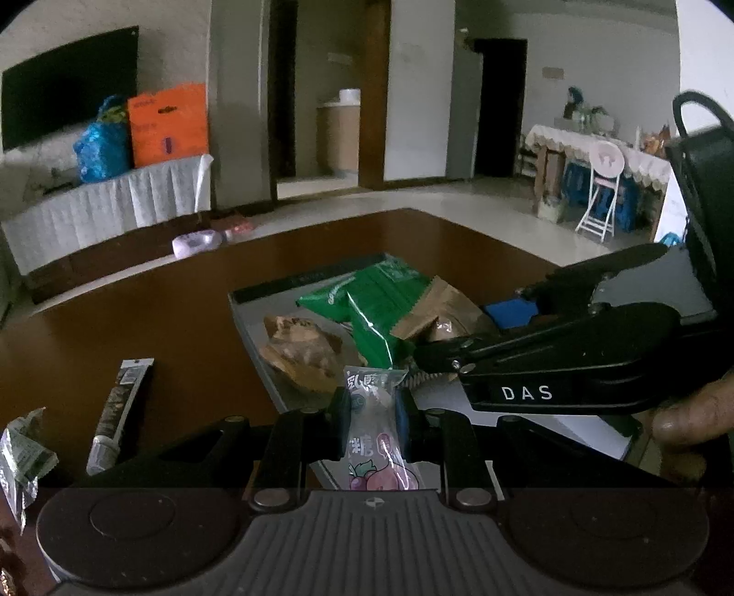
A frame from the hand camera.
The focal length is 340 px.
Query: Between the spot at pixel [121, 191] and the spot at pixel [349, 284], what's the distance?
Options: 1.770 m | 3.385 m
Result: 1.770 m
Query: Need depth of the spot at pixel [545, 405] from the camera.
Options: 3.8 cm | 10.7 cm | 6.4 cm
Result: 10.7 cm
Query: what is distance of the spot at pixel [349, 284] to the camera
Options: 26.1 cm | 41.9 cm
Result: 26.1 cm
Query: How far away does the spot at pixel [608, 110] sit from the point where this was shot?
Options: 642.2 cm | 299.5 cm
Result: 299.5 cm
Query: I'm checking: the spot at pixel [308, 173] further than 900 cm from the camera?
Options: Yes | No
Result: No
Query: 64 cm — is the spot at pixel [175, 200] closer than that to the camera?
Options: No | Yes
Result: No
